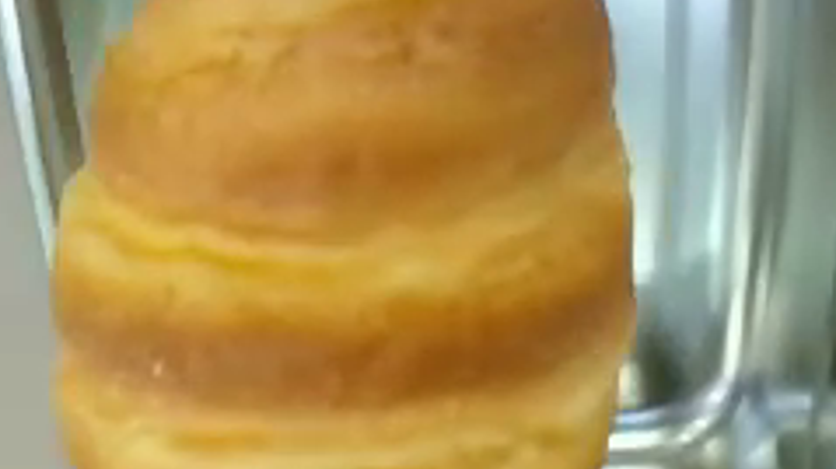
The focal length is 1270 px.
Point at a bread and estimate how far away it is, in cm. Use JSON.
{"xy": [348, 232], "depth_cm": 9.8}
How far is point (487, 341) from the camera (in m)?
0.099
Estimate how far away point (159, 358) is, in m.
0.103
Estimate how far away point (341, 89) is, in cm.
9.6
